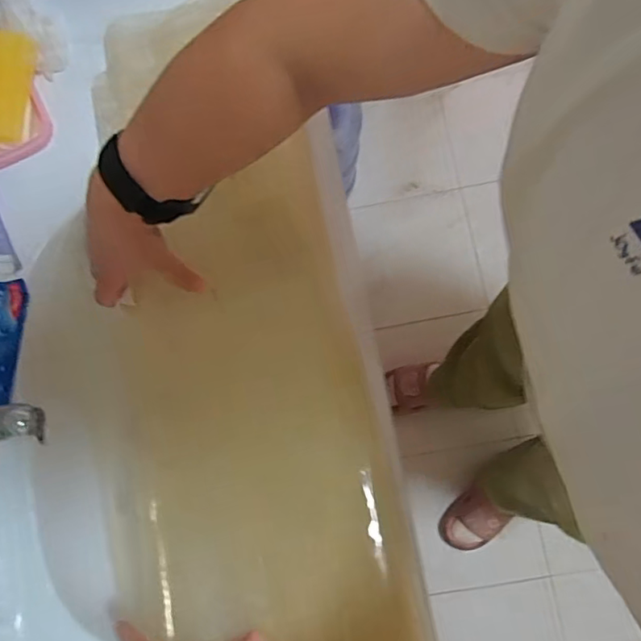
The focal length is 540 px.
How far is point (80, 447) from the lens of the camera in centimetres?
57.2

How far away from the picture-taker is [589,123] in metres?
0.23

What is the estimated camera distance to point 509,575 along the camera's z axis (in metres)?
1.18

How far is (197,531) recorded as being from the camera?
0.49m

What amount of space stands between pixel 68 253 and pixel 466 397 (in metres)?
0.84

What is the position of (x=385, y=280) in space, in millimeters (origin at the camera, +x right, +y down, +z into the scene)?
(150, -86, 1331)

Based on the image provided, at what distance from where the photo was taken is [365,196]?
1401 mm

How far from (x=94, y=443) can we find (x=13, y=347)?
5.20 inches

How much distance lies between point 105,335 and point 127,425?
10.0 centimetres

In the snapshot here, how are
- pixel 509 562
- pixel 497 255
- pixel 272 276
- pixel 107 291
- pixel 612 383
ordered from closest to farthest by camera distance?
pixel 612 383 → pixel 107 291 → pixel 272 276 → pixel 509 562 → pixel 497 255

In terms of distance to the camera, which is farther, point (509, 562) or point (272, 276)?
point (509, 562)

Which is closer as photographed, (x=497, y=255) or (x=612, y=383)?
(x=612, y=383)

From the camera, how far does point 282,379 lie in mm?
606

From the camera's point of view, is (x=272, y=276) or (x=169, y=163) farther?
(x=272, y=276)

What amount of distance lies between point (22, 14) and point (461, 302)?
1.02 m

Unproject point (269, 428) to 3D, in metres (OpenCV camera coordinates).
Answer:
(-0.057, 0.121, 0.579)

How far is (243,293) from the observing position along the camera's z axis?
0.61 meters

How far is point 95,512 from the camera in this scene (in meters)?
0.54

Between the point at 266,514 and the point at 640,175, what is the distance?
42.7 cm

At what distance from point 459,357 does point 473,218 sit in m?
0.43

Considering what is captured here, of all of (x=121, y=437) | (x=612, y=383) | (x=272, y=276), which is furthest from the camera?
(x=272, y=276)

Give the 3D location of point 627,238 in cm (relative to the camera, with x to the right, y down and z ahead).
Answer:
(12.4, -3.2, 23.3)

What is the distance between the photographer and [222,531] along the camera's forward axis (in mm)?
499
